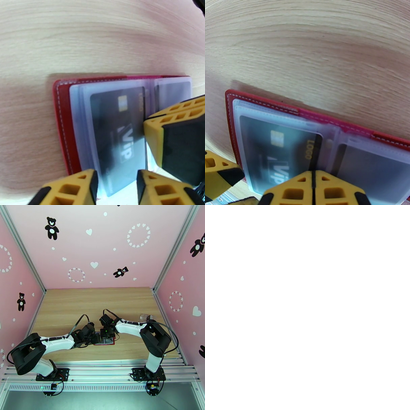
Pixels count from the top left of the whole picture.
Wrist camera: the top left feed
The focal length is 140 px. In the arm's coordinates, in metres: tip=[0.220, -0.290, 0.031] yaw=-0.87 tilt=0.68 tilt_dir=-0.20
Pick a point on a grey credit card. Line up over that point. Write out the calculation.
Grey credit card: pixel (113, 128)
Going straight down, the gripper lands at: (108, 167)
Gap right in the image ~ 0.005 m
Gap up in the image ~ 0.031 m
Image right, in the arm's axes = (cos(yaw), sin(yaw)) = (cos(-0.87), sin(-0.87)) = (0.645, -0.764)
Image up, in the arm's axes = (-sin(yaw), cos(yaw)) = (0.764, 0.645)
Move = gap right * image right + gap up * image up = 0.005 * (0.645, -0.764) + 0.031 * (0.764, 0.645) = (0.027, 0.016) m
Target = tip + move = (0.220, -0.290) + (0.027, 0.016) = (0.247, -0.274) m
Distance to move = sqrt(0.027**2 + 0.016**2) = 0.031 m
Already lined up (within 0.02 m)? 0.031 >= 0.02, so no
